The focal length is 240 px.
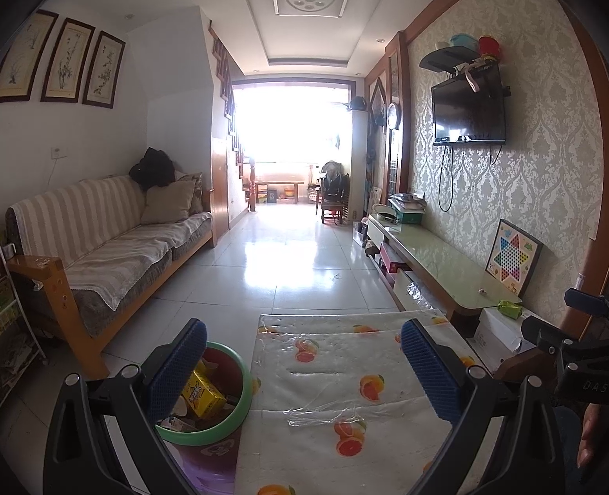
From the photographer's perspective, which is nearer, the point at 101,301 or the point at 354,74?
the point at 101,301

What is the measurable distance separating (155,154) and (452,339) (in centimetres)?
269.9

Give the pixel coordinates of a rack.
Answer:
(6, 304)

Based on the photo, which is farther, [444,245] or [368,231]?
[368,231]

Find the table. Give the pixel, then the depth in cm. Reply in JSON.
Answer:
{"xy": [324, 383], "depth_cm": 41.9}

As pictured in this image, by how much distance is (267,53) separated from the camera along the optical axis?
2.504m

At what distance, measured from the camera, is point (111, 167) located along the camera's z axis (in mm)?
1550

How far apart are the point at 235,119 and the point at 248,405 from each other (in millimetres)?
3424

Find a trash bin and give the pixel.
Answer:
(241,387)

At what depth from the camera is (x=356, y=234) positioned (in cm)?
266.4

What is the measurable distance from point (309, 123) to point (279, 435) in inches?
177.67

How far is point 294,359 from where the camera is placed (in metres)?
0.480

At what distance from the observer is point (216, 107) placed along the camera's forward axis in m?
2.137

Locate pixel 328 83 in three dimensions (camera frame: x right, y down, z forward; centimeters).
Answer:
(38.7, -270.3, 328.7)

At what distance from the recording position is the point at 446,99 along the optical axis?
46.91 inches

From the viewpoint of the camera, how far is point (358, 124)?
2983mm

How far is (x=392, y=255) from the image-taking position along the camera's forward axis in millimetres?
1528

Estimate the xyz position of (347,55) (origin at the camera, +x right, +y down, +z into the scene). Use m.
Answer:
(0.597, -2.671, 2.529)

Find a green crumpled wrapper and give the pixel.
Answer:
(510, 309)

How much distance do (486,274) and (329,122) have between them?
385.5cm

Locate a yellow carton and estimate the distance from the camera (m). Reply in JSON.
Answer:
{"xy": [200, 396], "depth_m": 0.342}

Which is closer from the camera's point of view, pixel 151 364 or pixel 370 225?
pixel 151 364
